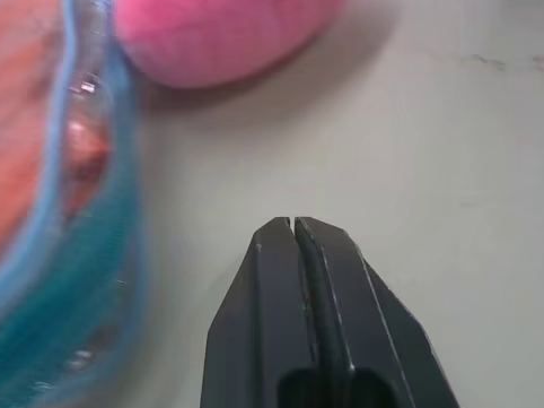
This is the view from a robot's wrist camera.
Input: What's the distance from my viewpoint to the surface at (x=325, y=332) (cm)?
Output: Estimated at 6.3 cm.
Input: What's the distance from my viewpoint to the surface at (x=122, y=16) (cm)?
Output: Estimated at 12.4 cm.
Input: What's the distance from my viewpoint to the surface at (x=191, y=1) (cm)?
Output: Estimated at 11.6 cm.
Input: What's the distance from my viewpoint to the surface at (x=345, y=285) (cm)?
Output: Estimated at 6.8 cm.
